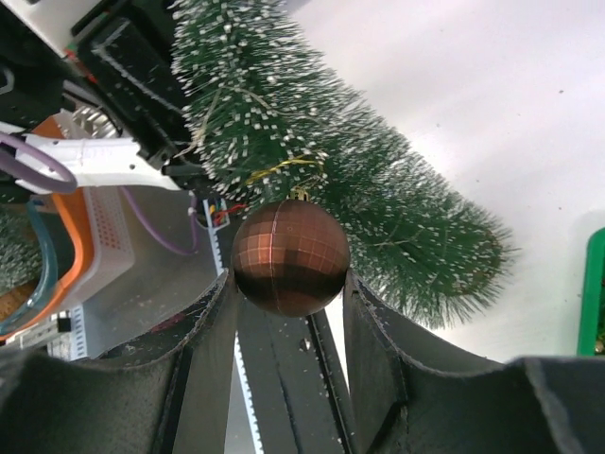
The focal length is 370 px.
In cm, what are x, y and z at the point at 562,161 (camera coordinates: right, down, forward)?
(27.8, -7.3, 39.0)

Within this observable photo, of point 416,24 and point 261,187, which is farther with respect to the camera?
point 416,24

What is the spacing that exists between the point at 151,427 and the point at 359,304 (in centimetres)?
7.7

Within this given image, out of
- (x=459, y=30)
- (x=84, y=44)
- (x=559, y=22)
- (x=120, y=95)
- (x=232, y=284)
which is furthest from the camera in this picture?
(x=459, y=30)

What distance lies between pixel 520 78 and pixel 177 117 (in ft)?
1.308

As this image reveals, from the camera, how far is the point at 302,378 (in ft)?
1.602

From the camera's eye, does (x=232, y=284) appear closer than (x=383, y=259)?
Yes

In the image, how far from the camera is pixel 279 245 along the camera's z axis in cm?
13.1

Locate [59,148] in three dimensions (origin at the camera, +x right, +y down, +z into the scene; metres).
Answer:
(-0.306, -0.102, 0.460)

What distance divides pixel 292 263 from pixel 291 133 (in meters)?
0.063

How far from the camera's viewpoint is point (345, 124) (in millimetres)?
176

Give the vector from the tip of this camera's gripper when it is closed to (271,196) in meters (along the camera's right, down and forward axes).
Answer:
(-0.011, -0.036, 0.028)

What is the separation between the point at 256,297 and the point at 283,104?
87mm

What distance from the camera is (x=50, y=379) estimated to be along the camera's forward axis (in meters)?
0.033

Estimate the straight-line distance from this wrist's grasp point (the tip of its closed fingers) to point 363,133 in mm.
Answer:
83

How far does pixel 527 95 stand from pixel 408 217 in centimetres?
31.3

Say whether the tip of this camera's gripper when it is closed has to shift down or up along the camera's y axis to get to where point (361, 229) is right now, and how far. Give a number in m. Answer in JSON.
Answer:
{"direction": "up", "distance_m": 0.021}

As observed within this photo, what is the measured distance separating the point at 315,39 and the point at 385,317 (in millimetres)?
569

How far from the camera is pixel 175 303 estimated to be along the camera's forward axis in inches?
24.15

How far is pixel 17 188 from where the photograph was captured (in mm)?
469

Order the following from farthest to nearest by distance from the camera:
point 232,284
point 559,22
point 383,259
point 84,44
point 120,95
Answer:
point 559,22 > point 383,259 > point 120,95 > point 84,44 > point 232,284

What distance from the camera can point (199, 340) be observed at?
3.35 inches

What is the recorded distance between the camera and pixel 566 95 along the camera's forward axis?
0.399 meters

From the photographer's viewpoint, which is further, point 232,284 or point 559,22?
point 559,22

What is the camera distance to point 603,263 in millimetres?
320

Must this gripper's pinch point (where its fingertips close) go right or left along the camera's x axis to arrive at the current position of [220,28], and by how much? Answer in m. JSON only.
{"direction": "left", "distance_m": 0.028}

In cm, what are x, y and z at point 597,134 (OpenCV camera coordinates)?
(30.7, -9.9, 38.0)
